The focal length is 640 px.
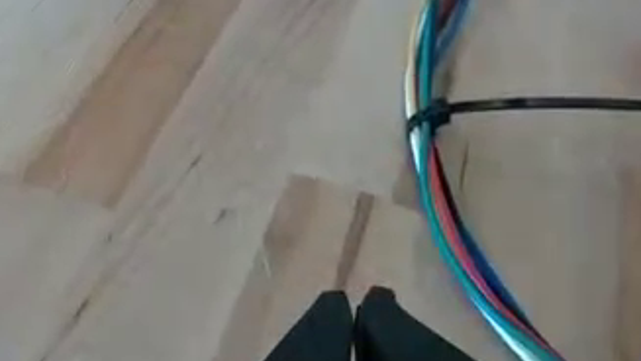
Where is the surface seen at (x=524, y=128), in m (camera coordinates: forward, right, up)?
(0.232, 0.073, 0.018)

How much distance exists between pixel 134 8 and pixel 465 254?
0.153m

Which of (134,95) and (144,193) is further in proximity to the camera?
(134,95)

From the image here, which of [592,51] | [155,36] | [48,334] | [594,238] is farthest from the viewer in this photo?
[592,51]

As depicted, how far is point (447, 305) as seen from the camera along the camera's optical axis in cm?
18.0

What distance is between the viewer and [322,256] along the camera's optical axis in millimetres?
185

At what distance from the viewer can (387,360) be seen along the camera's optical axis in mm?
80

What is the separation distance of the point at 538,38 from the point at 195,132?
0.493 ft

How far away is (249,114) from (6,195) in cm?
8.1

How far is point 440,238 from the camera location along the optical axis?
19.3 cm

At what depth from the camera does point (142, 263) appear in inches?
6.83

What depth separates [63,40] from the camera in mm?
227

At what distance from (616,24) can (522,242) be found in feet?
0.449

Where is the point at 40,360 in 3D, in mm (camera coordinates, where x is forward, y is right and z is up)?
(152, -70, -45)

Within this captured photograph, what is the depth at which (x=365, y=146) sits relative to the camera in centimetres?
21.5

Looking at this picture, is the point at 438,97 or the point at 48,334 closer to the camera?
the point at 48,334

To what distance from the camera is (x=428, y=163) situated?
210 mm

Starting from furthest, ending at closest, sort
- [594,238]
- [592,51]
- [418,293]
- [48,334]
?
[592,51], [594,238], [418,293], [48,334]

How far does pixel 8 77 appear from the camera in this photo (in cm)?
21.1

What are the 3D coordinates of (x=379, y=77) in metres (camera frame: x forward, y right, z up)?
(0.238, 0.021, 0.038)

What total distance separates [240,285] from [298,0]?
135mm

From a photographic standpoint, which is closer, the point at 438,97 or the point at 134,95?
the point at 134,95

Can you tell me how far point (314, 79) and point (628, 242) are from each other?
0.118 m
